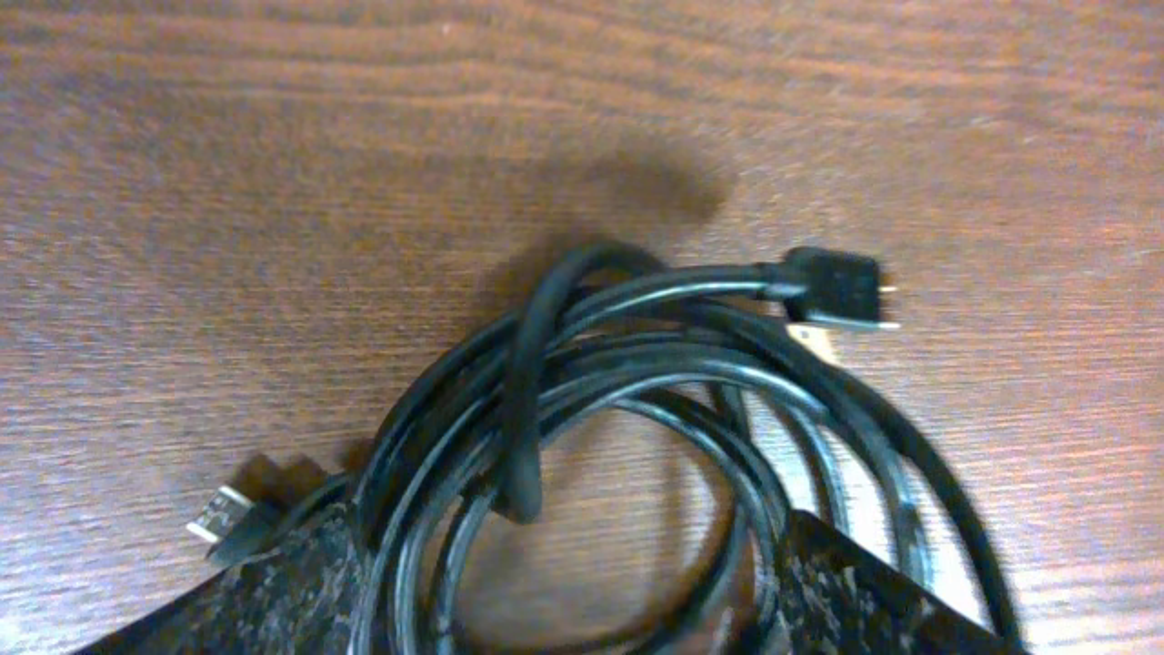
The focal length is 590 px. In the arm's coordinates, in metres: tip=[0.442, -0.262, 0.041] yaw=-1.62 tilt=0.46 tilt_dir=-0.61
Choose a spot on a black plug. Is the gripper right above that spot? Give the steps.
Black plug: pixel (841, 290)
Where the gripper would land: (526, 452)
Offset right in the picture ≈ 0.057 m
Offset up in the picture ≈ 0.040 m
Picture right, in the arm's axes = (cos(yaw), sin(yaw)) = (cos(-1.62), sin(-1.62)) = (-0.049, -0.999)
Picture up, in the arm's axes = (-sin(yaw), cos(yaw)) = (0.999, -0.049)
Move = offset right × picture right + offset up × picture up = 0.057 × (-0.049, -0.999) + 0.040 × (0.999, -0.049) = (0.037, -0.059) m
Target = tip + move = (0.442, -0.262) + (0.037, -0.059) = (0.479, -0.321) m
Length of the move = √(0.037² + (-0.059)²) = 0.070 m
Lined up (within 0.02 m)? 0.070 ≥ 0.02, so no
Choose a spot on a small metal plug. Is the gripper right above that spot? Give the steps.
Small metal plug: pixel (219, 515)
Where the gripper would land: (526, 452)
Offset right in the picture ≈ -0.068 m
Offset up in the picture ≈ -0.010 m
Picture right, in the arm's axes = (cos(yaw), sin(yaw)) = (cos(-1.62), sin(-1.62)) = (-0.049, -0.999)
Picture up, in the arm's axes = (-sin(yaw), cos(yaw)) = (0.999, -0.049)
Move = offset right × picture right + offset up × picture up = -0.068 × (-0.049, -0.999) + (-0.010) × (0.999, -0.049) = (-0.007, 0.068) m
Target = tip + move = (0.442, -0.262) + (-0.007, 0.068) = (0.435, -0.194) m
Length of the move = √((-0.007)² + 0.068²) = 0.068 m
Lined up (within 0.02 m)? 0.068 ≥ 0.02, so no
